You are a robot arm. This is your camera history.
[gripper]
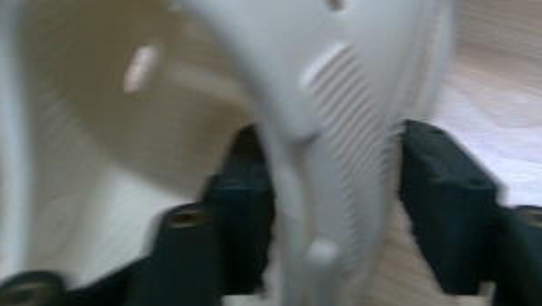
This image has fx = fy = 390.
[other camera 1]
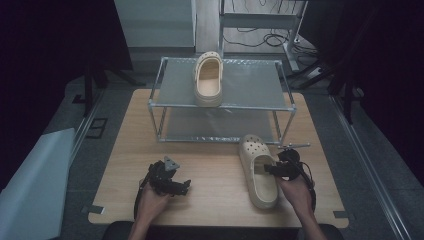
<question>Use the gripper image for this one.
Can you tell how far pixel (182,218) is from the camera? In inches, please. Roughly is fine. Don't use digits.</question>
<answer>Three inches</answer>
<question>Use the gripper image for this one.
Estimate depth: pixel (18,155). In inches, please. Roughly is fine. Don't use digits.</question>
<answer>Four inches</answer>
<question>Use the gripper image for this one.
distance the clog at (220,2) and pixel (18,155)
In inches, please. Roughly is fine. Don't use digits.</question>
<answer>Three inches</answer>
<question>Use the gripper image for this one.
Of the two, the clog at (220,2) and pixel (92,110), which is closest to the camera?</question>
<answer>The clog at (220,2)</answer>
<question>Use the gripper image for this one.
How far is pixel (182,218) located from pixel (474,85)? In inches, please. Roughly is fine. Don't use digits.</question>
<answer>Five inches</answer>
